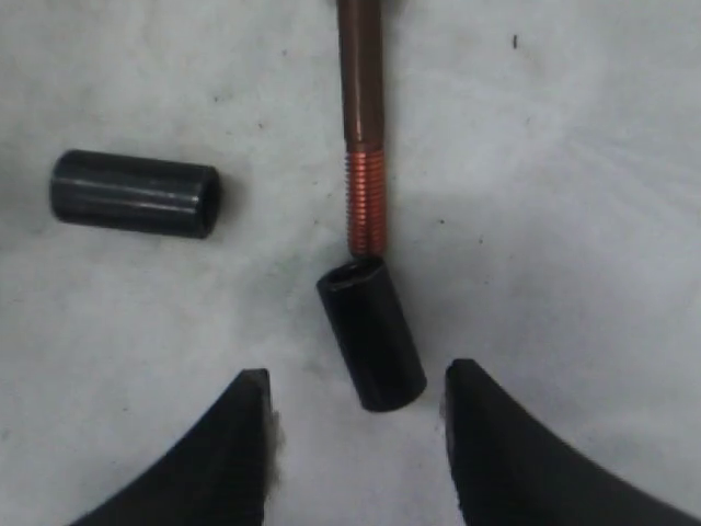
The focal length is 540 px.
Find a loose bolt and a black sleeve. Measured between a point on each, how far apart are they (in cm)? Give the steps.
Loose bolt: at (362, 132), depth ~ 12.7 cm
Black sleeve: at (372, 332), depth ~ 13.1 cm
Gap in the image plane ~ 4.8 cm
Depth gap = 13.1 - 12.7 = 0.4 cm
Straight-line distance = sqrt(gap in the image plane**2 + depth gap**2) = sqrt(4.8**2 + 0.4**2) = 4.8 cm
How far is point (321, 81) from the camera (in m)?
0.133
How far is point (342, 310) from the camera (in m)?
0.130
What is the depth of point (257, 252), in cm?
14.3
